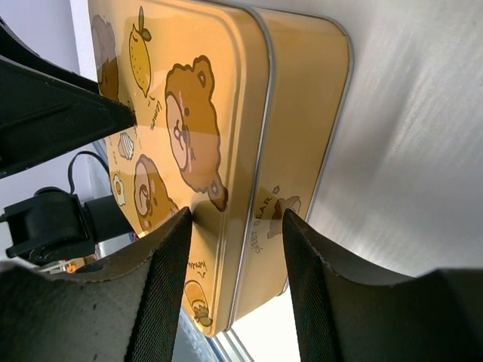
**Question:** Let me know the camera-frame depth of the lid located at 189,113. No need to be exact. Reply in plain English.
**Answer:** In camera coordinates, the lid located at 189,113 has a depth of 5 inches.

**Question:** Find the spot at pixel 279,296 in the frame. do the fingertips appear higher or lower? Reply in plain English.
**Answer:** The fingertips are higher in the frame.

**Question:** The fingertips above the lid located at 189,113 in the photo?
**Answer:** No.

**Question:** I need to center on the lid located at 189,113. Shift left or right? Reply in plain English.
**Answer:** With the gripper as reference, the lid located at 189,113 sits to the left.

